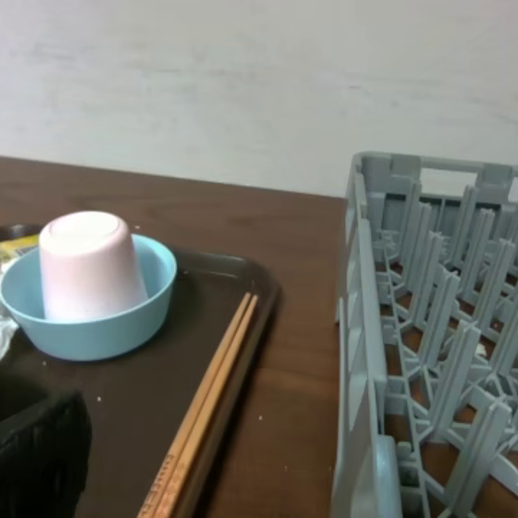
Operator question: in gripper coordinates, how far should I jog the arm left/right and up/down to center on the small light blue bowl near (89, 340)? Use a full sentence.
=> The sideways and vertical offset from the gripper's axis to the small light blue bowl near (89, 340) is 148mm to the left and 108mm down.
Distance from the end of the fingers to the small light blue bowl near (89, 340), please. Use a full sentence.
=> The gap from the gripper tips to the small light blue bowl near (89, 340) is around 261mm.
